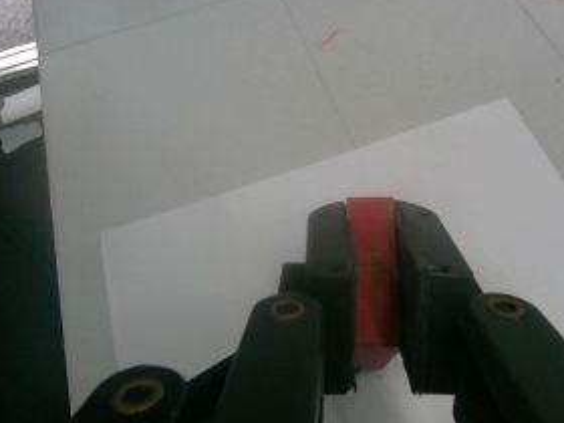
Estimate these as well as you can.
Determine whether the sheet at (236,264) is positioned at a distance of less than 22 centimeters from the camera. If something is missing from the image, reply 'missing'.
Yep.

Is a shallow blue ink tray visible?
Nope.

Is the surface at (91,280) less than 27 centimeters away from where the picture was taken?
Yep.

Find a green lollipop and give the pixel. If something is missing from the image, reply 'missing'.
missing

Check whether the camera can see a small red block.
Yep.

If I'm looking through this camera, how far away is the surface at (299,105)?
16.6 centimeters.

